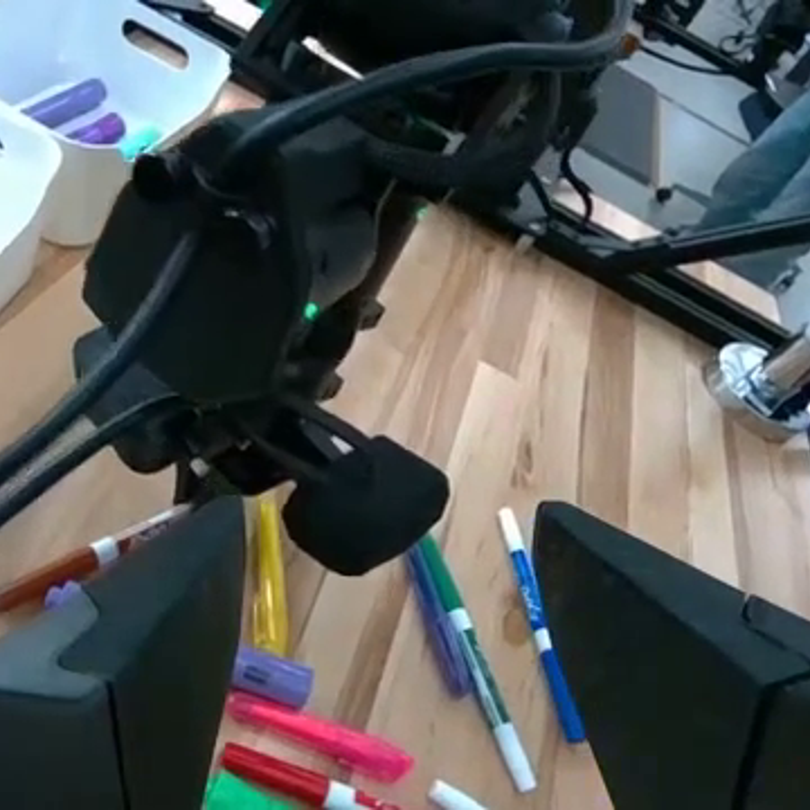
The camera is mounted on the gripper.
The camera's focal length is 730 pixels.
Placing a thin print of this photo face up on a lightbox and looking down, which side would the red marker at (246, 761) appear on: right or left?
Left.
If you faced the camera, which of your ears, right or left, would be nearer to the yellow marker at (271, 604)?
Right.
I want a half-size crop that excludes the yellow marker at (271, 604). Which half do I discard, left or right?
Left.
